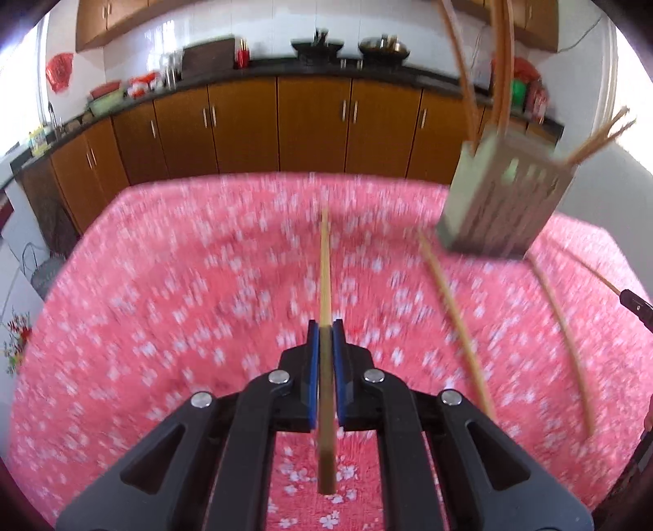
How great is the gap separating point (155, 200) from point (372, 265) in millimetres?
317

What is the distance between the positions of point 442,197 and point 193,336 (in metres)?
0.356

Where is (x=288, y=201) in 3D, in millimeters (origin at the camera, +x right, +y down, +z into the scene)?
(-45, -79, 299)

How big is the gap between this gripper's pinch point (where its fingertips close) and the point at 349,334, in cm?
5.7

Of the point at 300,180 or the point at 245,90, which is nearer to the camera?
the point at 300,180

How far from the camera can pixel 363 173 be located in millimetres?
1427

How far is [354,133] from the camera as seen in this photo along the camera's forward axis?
124.0 cm

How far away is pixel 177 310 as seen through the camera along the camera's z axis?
18.4cm

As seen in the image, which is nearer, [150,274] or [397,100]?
[150,274]

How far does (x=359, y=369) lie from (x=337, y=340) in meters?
0.018

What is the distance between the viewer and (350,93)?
1.073 meters

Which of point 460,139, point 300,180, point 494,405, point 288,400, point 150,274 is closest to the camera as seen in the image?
point 288,400

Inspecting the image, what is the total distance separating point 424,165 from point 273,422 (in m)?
1.588

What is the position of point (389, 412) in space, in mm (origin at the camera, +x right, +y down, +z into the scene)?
(18, 41, 60)

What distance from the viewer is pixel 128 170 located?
128.3cm

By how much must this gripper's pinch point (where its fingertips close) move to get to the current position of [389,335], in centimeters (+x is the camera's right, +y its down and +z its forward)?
(4.9, 1.7, 5.2)

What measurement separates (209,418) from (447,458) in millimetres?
66

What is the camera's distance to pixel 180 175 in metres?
1.364

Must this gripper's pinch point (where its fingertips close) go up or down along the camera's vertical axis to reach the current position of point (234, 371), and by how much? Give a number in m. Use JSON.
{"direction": "down", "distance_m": 0.037}

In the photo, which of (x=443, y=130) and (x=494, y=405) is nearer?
(x=494, y=405)

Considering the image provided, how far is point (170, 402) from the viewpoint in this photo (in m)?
0.131

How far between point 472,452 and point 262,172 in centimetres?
154.8

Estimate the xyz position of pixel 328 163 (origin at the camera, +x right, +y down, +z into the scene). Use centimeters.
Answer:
(1.9, -59.9, 137.5)

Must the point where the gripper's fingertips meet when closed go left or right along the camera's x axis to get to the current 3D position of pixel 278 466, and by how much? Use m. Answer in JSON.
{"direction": "left", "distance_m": 0.028}

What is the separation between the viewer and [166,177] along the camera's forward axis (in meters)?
1.369

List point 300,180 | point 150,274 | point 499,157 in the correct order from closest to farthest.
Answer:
1. point 499,157
2. point 150,274
3. point 300,180

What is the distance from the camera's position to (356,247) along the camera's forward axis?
0.248 m
